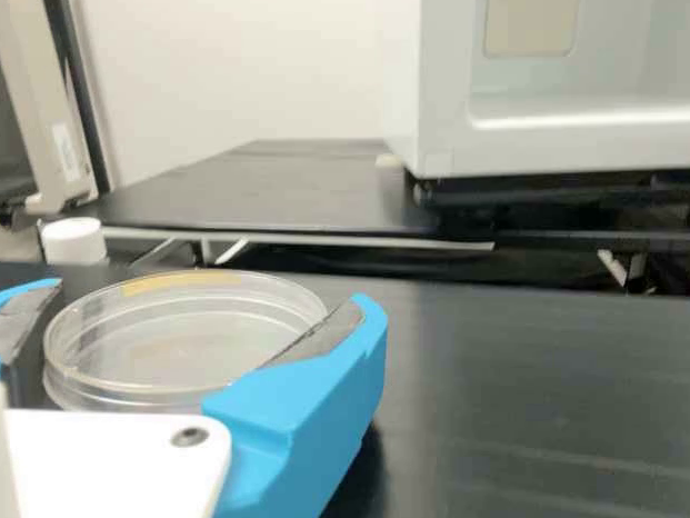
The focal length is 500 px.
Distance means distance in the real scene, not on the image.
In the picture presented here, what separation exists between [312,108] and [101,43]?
0.463 metres

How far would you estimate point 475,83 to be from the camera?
0.570 metres

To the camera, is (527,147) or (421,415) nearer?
(421,415)

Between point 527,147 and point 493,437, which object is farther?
point 527,147

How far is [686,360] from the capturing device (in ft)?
0.650

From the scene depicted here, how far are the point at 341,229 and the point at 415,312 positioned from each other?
156mm

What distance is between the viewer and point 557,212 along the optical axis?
35.8cm

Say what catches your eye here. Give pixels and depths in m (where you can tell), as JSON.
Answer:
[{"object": "petri dish", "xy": [175, 345]}, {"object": "worktop", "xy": [525, 407], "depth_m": 0.174}]

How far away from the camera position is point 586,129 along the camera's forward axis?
0.331 metres

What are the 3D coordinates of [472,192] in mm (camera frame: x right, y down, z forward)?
(89, -46, 349)

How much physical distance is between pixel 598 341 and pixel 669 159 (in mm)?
194

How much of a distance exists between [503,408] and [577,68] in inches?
19.66

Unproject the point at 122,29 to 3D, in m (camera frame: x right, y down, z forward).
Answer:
(-0.447, -0.462, 1.018)

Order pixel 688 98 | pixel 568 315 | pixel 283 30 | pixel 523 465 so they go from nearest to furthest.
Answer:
1. pixel 523 465
2. pixel 568 315
3. pixel 688 98
4. pixel 283 30

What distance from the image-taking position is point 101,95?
1.087 metres

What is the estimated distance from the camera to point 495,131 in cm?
33.4

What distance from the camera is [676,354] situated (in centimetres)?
20.2

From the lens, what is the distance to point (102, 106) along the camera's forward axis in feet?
3.598
